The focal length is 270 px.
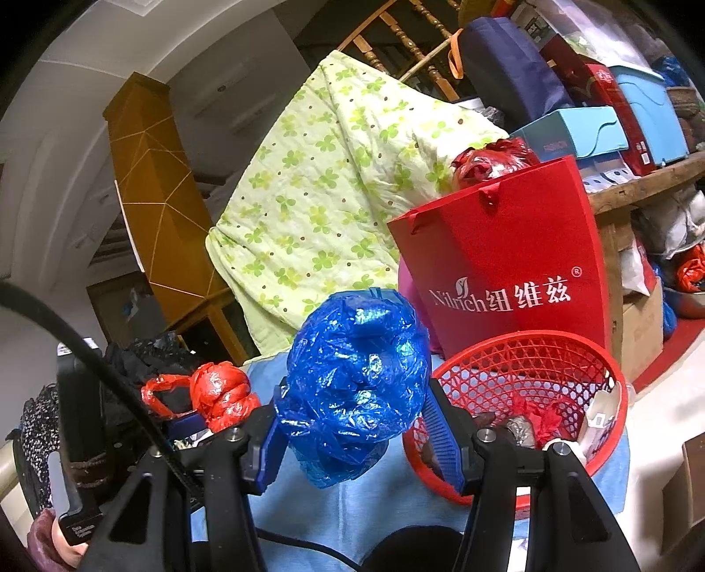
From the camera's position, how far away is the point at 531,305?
0.314 metres

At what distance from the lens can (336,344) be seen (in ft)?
0.302

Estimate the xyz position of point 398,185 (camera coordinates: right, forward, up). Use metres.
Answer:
(0.142, 0.858, 0.432)

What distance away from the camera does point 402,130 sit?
0.726 m

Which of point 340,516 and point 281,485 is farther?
point 281,485

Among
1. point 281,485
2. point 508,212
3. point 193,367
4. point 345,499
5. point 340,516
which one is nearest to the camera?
point 508,212

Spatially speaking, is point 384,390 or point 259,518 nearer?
point 384,390

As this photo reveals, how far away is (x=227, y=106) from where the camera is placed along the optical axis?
86.05 inches

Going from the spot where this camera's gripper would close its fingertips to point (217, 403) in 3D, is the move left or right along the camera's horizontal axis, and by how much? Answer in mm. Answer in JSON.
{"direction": "left", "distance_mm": 117}

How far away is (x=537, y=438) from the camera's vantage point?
21.4cm

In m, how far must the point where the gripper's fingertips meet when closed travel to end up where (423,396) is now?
0.042

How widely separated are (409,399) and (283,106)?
3.927m

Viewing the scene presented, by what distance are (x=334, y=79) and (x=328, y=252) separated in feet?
3.015

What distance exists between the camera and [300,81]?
240.6cm

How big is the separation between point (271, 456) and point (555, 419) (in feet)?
1.030

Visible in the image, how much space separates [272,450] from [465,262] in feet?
1.127

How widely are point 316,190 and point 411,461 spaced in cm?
123.4

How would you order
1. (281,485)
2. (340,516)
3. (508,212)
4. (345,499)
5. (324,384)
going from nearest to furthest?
(324,384), (508,212), (340,516), (345,499), (281,485)

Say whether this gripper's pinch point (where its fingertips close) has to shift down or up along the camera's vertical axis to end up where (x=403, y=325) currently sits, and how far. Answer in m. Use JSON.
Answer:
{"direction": "up", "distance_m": 0.031}

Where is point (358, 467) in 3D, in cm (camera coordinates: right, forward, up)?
(0.1, 10.1, -6.7)

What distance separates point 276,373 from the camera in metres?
0.952

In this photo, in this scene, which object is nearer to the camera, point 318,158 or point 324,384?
point 324,384

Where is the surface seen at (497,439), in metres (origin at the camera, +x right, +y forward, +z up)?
(0.045, 0.070, -0.041)

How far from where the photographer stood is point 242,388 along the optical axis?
210mm

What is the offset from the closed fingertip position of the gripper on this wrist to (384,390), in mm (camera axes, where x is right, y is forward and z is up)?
(8, -40, 9)

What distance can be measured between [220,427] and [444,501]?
27.7 cm

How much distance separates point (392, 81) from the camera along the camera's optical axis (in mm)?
831
